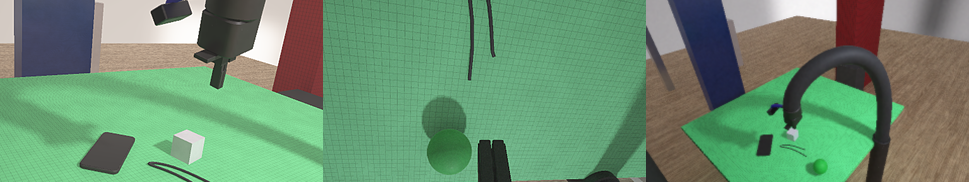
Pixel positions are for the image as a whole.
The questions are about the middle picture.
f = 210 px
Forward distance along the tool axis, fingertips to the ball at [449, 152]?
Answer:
Estimated 10.9 cm.
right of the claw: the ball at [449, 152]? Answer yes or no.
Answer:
no
